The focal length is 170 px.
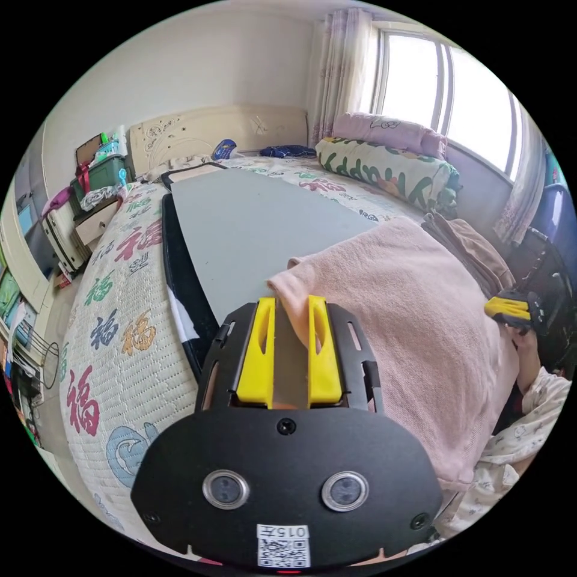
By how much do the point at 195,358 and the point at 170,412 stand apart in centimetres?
8.7

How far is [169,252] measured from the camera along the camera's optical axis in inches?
13.41

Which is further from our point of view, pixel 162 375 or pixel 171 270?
pixel 171 270

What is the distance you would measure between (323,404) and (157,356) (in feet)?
0.861

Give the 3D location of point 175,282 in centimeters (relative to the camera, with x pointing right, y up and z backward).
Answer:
(-22.4, 2.2, -28.1)

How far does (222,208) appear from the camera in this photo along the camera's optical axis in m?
0.500

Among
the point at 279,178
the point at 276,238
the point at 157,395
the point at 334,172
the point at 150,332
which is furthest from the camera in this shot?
the point at 334,172

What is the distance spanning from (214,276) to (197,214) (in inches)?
13.15

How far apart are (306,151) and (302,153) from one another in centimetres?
14.0

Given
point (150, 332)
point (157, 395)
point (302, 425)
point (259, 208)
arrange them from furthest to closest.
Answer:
1. point (259, 208)
2. point (150, 332)
3. point (157, 395)
4. point (302, 425)

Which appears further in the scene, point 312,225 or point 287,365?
point 312,225

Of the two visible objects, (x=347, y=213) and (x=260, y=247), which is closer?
(x=260, y=247)

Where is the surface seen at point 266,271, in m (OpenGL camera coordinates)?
(-0.045, 0.042, -0.310)

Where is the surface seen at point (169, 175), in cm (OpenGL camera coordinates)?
(-106.7, 104.1, -101.3)

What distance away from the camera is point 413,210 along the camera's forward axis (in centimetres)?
75.6

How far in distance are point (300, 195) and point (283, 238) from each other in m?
0.350

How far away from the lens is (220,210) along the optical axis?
19.15 inches

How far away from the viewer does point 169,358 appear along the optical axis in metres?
0.200

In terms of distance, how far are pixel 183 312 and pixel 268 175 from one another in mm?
917

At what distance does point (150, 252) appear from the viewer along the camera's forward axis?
0.356 meters

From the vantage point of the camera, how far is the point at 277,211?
0.488 meters

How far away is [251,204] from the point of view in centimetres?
52.5

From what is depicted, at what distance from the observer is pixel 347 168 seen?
1031 millimetres
